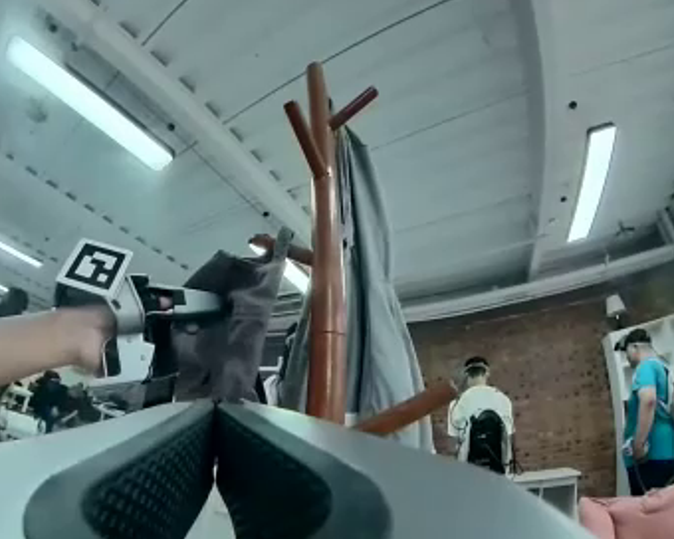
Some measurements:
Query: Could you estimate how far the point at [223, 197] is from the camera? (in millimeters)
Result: 2388mm.
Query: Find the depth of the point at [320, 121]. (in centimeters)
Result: 38.3cm.
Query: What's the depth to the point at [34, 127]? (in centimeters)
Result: 138.4cm.
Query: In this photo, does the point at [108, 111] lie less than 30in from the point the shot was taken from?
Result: No.
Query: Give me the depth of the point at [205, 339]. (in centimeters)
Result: 32.2cm.
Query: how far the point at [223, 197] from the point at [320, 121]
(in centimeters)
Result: 225.4cm.
